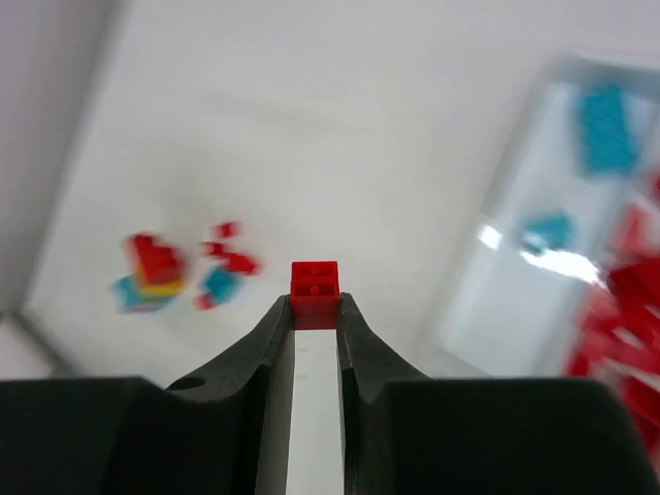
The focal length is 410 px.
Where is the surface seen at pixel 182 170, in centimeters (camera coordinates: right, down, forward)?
(-19.7, -10.5, 53.2)

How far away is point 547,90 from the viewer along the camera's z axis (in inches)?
13.14

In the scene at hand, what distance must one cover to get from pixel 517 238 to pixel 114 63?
0.645m

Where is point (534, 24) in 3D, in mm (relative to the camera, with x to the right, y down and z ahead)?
(173, -193, 344)

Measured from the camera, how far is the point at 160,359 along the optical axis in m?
0.515

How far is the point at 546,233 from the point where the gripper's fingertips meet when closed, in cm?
21.6

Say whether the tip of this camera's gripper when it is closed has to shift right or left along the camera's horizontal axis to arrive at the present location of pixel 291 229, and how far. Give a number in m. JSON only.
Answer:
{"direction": "left", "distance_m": 0.039}

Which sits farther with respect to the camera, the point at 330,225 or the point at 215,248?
the point at 215,248

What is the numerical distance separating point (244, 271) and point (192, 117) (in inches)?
9.15

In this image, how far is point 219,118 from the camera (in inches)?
20.09

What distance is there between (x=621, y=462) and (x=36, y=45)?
86.9 cm

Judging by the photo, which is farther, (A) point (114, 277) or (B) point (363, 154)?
(A) point (114, 277)

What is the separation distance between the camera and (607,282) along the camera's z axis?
288 mm

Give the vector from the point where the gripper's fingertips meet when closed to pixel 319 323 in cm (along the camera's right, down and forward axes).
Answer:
(0.1, 0.6, -1.0)

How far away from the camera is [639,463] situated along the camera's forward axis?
30 mm

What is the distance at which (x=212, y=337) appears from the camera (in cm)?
47.6

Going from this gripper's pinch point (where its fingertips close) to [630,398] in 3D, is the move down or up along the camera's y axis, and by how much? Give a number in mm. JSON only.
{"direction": "down", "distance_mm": 78}

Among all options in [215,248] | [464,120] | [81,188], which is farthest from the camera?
[81,188]

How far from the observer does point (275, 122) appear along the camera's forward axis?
46.7 cm

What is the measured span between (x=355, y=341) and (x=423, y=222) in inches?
11.38

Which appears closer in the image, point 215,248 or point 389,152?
point 389,152

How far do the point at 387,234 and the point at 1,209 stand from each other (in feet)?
2.242

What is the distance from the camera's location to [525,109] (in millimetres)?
341

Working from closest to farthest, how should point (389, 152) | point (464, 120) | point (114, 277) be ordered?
point (464, 120)
point (389, 152)
point (114, 277)

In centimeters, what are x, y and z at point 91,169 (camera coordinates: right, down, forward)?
(-37.7, -12.7, 63.2)

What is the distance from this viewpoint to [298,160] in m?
0.445

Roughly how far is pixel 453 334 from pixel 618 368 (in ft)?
0.379
